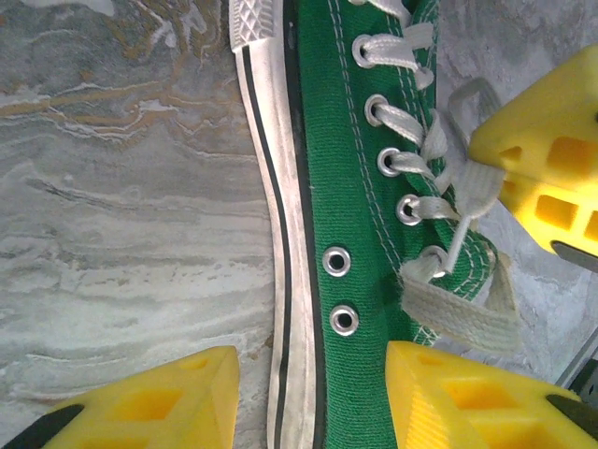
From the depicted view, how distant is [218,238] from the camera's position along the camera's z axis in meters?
0.125

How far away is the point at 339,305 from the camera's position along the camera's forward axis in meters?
0.109

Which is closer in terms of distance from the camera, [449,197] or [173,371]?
[173,371]

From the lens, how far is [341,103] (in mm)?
107

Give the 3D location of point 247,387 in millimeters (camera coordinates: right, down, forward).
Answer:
(-21, 59, 133)

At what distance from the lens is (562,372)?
0.348m

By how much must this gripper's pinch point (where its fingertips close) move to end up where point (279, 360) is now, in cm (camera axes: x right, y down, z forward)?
(-1.0, 1.3, 3.7)

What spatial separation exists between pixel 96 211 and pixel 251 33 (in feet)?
0.231

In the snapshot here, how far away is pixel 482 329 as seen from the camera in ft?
0.279

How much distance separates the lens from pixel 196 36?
118mm

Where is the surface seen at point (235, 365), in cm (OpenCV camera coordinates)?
(-1.7, 3.5, 9.2)

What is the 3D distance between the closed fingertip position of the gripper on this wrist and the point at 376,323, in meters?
0.026

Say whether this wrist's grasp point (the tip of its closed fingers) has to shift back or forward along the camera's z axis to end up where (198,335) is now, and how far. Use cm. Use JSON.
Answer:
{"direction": "forward", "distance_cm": 2.8}

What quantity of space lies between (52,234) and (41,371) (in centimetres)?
3.6

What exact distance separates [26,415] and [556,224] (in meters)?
0.153

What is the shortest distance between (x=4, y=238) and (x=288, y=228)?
0.078 m

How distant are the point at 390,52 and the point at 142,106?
0.076m

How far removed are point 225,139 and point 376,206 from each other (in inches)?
2.18

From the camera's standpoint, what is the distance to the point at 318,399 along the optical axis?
11.7 cm

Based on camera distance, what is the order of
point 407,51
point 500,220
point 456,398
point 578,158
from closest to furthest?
point 456,398, point 578,158, point 407,51, point 500,220

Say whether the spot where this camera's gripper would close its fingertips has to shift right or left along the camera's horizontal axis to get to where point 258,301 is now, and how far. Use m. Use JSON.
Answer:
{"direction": "left", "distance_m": 0.018}

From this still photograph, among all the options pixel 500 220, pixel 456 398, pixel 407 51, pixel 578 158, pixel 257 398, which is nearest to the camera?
pixel 456 398

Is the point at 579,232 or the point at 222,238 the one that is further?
the point at 222,238

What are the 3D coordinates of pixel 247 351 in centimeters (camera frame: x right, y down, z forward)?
(-2.0, 4.6, 13.3)

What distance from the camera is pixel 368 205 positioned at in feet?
0.375

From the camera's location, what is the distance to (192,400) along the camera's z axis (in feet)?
0.213
